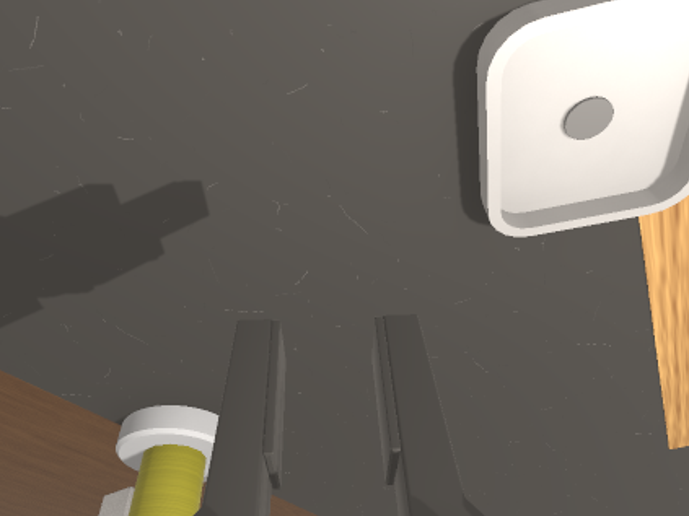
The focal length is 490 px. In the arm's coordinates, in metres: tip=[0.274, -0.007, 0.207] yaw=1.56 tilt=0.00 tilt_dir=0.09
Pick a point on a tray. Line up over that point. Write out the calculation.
Tray: at (626, 65)
Spot straight below the gripper: (321, 124)
Gap right in the picture ≈ 0.119 m
Gap up in the picture ≈ 0.024 m
Picture right, in the arm's axes = (cos(yaw), sin(yaw)) = (cos(1.56), sin(1.56)) = (0.011, 1.000)
Picture up, in the arm's axes = (-sin(yaw), cos(yaw)) = (-1.000, 0.011)
Move = gap right · picture right + gap up · picture up = 0.119 · (0.011, 1.000) + 0.024 · (-1.000, 0.011) = (-0.023, 0.119) m
Goal = tip + move = (0.274, -0.007) + (-0.023, 0.119) = (0.251, 0.112) m
Distance to move = √((-0.023)² + 0.119²) = 0.121 m
Already lined up (within 0.02 m)? 0.121 ≥ 0.02, so no
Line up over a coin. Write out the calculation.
Coin: at (588, 118)
Spot straight below the gripper: (321, 124)
Gap right in the picture ≈ 0.111 m
Gap up in the picture ≈ 0.003 m
Picture right, in the arm's axes = (cos(yaw), sin(yaw)) = (cos(1.56), sin(1.56)) = (0.011, 1.000)
Picture up, in the arm's axes = (-sin(yaw), cos(yaw)) = (-1.000, 0.011)
Move = gap right · picture right + gap up · picture up = 0.111 · (0.011, 1.000) + 0.003 · (-1.000, 0.011) = (-0.002, 0.111) m
Goal = tip + move = (0.274, -0.007) + (-0.002, 0.111) = (0.272, 0.104) m
Distance to move = √((-0.002)² + 0.111²) = 0.111 m
Already lined up (within 0.02 m)? 0.111 ≥ 0.02, so no
